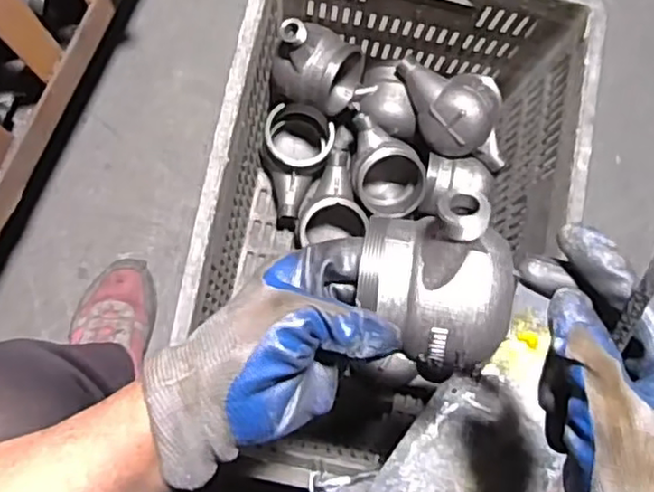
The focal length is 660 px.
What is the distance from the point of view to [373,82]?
784 mm

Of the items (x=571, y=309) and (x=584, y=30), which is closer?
(x=571, y=309)

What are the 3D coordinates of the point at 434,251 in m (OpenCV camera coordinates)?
(0.055, 0.003, 0.340)

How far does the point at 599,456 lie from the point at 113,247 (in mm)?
645

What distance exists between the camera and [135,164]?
32.79 inches

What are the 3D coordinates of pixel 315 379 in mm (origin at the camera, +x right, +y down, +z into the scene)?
(-6, 71, 350)

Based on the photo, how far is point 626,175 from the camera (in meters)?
0.873

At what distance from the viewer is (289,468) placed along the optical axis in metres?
0.523

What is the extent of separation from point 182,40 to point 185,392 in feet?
2.166

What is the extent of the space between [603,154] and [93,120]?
2.161 ft

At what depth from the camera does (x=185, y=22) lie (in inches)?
34.28

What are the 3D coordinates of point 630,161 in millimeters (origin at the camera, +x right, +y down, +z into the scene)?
(395, -110, 872)

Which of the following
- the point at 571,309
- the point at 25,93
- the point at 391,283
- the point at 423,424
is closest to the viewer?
the point at 571,309

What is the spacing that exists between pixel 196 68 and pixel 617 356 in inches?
27.75

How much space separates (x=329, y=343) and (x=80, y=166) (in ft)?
1.947

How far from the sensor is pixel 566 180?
1.938ft

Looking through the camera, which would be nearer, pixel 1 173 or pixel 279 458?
pixel 279 458

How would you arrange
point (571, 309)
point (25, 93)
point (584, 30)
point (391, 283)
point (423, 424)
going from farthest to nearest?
1. point (25, 93)
2. point (584, 30)
3. point (423, 424)
4. point (391, 283)
5. point (571, 309)

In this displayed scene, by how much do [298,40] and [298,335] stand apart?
43.8 cm

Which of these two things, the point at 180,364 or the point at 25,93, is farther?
the point at 25,93

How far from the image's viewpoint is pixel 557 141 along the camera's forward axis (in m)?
0.631

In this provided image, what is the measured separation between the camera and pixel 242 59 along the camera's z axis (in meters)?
0.580

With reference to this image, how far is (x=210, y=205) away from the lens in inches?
21.92
